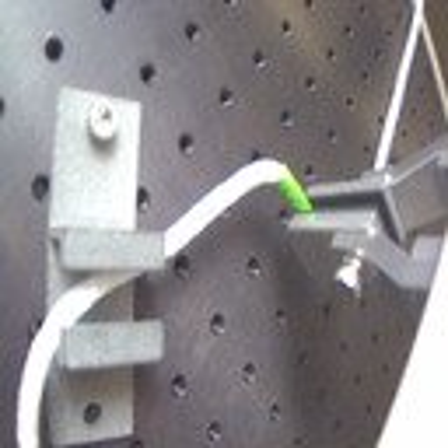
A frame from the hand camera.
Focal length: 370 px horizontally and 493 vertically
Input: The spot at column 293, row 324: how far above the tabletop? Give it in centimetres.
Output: roughly 0 centimetres
